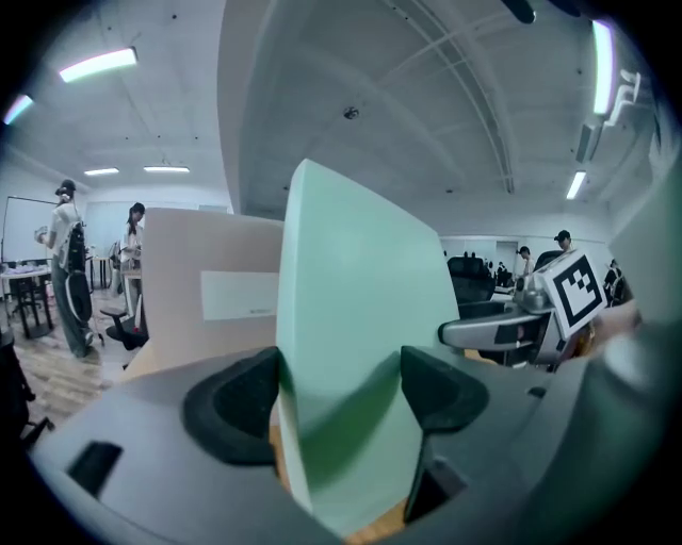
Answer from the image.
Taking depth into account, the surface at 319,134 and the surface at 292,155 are 86 cm apart.
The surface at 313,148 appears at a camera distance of 287 cm.
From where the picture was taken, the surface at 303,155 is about 308 cm away.
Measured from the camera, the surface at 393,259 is 11 cm away.
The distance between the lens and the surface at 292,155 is 304 cm.
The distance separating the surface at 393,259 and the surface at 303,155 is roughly 401 cm.
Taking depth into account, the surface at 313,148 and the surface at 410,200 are 326 cm apart.
